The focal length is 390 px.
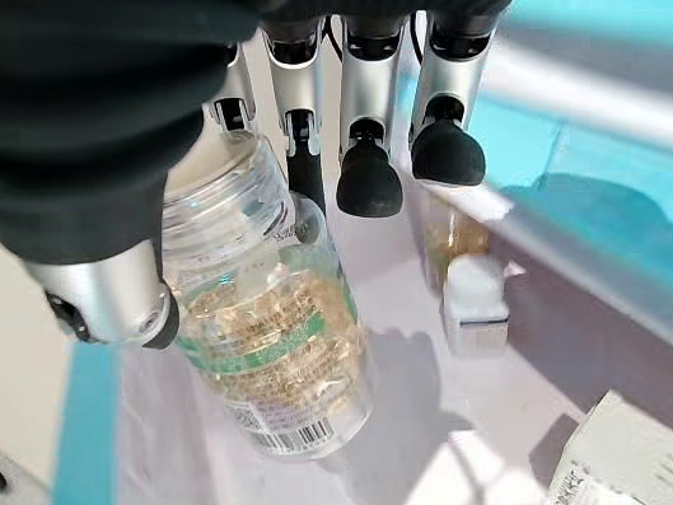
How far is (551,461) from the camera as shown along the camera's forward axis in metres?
0.23

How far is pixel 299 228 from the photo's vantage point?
8.7 centimetres

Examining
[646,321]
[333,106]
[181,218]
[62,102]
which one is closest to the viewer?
[62,102]

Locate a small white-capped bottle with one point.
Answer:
(473,297)

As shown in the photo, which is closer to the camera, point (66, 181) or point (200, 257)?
point (66, 181)

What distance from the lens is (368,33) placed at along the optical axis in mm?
88

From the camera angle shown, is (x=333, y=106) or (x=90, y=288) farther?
(x=333, y=106)

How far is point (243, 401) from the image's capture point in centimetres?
9.3

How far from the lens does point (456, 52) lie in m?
0.09

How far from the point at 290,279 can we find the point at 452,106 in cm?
5.9

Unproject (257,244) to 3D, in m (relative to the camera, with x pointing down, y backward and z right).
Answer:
(-0.002, -0.080, -0.016)

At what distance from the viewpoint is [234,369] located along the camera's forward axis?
87 mm

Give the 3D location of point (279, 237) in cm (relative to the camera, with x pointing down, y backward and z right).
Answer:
(-0.3, -8.3, -1.2)

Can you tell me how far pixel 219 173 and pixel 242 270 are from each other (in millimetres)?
20

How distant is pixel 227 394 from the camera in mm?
93

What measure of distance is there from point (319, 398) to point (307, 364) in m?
0.01

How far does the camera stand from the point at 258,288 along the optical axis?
82 millimetres

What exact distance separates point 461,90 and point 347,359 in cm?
7.3

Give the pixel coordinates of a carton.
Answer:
(620,468)
